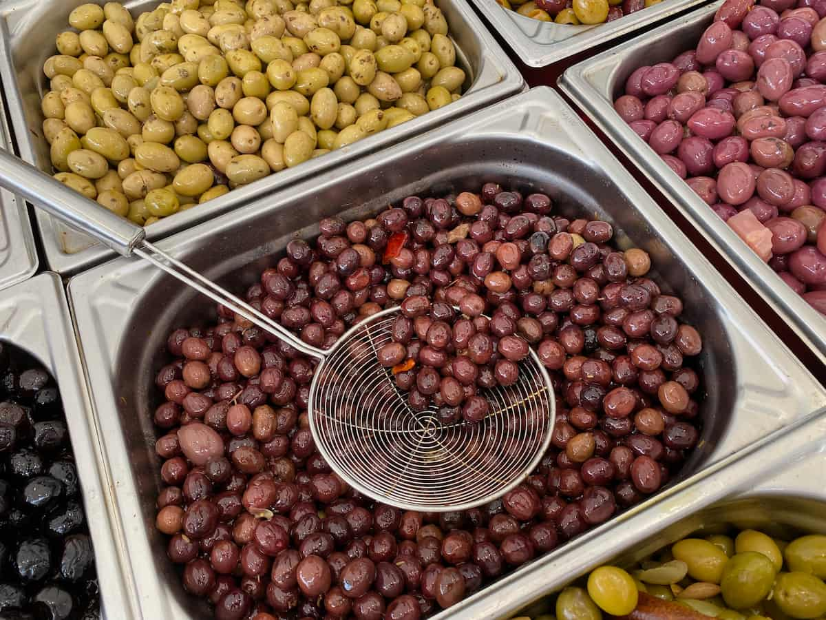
**Question:** In the real world, how wide is the green olive at (747,579)? Measure in cm. Return JSON.
**Answer:** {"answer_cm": 2.6}

**Question:** The green olive at (747,579) is how far from the camera? Measure in cm. Return JSON.
**Answer:** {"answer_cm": 33.7}

